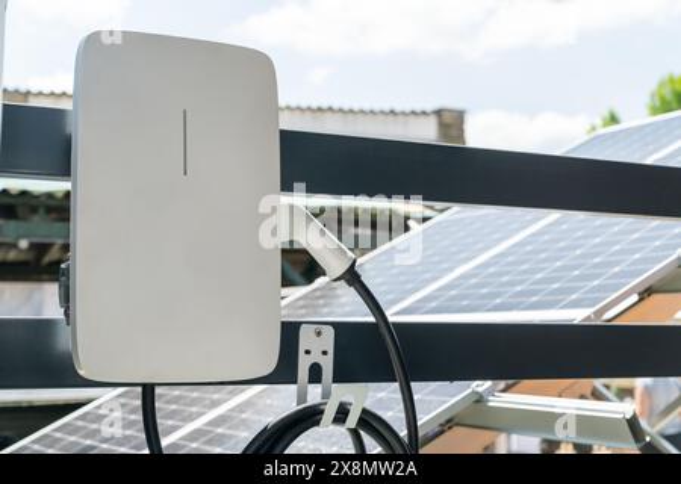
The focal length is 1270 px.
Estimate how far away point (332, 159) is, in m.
1.518
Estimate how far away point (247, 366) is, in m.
1.318
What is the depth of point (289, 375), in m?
1.462
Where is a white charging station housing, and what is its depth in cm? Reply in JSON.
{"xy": [174, 210], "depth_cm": 130.3}
